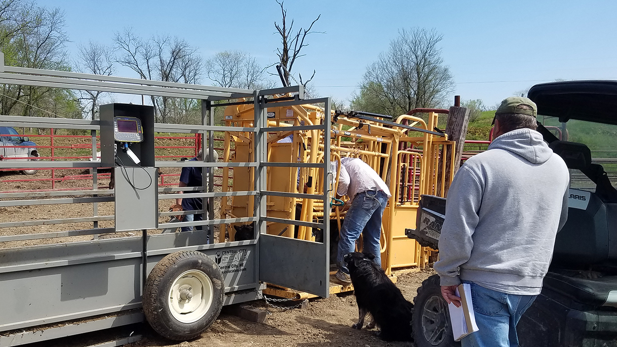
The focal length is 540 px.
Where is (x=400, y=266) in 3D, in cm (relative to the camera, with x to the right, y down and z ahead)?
(133, 134, 788)

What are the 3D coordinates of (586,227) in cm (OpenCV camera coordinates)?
(174, 34, 349)

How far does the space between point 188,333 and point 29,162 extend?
2056 mm

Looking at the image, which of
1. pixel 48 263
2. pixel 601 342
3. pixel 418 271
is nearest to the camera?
pixel 601 342

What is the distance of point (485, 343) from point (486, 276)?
0.34 m

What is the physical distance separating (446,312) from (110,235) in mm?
6959

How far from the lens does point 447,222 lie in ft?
8.89

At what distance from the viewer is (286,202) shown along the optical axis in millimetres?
6196

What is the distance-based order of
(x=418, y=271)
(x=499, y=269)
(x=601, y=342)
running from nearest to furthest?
(x=499, y=269)
(x=601, y=342)
(x=418, y=271)

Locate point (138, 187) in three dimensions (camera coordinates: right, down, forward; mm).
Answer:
(-1534, 122, 4827)

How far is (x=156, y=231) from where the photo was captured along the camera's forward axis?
7559 millimetres

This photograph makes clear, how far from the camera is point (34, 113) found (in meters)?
29.7

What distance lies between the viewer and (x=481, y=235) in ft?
8.79

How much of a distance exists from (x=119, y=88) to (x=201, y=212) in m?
1.75

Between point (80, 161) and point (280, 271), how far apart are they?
232 cm

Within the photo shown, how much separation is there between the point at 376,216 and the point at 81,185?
11818mm

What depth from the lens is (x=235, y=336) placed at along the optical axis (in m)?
5.20

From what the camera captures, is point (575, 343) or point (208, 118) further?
point (208, 118)

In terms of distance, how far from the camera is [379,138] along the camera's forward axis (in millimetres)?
7379

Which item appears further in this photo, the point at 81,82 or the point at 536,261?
the point at 81,82

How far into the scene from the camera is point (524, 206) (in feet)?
8.74

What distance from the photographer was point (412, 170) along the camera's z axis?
892cm

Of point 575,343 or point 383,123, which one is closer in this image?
point 575,343
